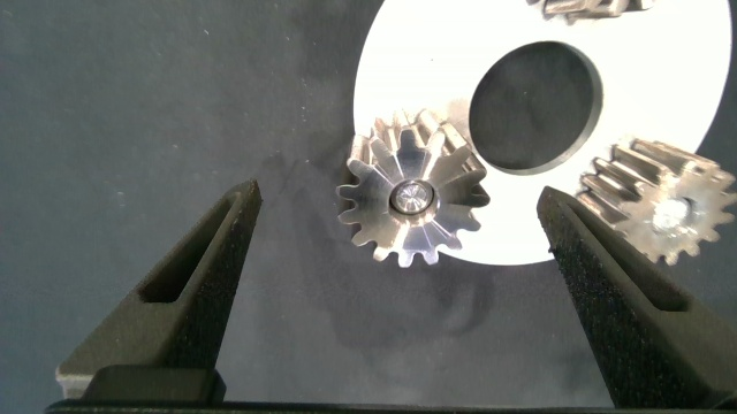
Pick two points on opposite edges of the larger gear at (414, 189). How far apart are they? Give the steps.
Actual size ~ 4.5 cm
Edges: (394, 250), (437, 122)
Size in pixels = sqrt((437 - 394)**2 + (250 - 122)**2) = 135 px
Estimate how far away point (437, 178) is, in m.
0.109
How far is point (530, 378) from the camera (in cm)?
21.7
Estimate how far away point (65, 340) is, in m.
0.200
